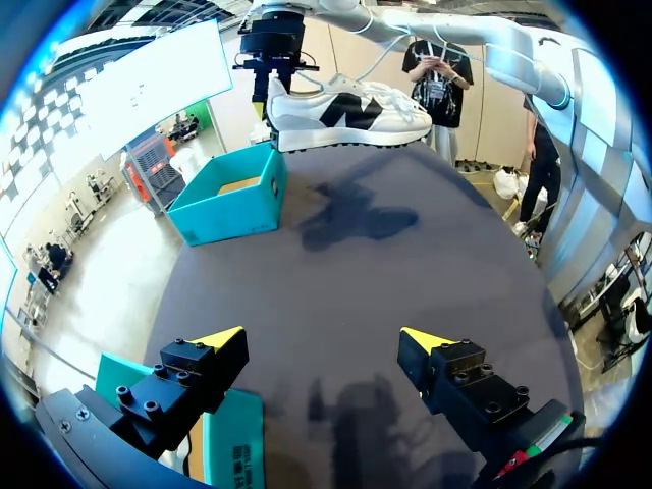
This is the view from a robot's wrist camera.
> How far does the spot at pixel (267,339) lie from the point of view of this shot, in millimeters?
About 354 mm.
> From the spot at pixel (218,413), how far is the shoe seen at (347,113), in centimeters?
About 42 cm.
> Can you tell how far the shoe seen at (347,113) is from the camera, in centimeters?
About 27 cm.
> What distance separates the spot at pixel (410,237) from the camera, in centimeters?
About 47 cm.
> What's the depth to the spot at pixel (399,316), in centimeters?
About 35 cm.
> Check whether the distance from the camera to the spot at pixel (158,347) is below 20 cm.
No.
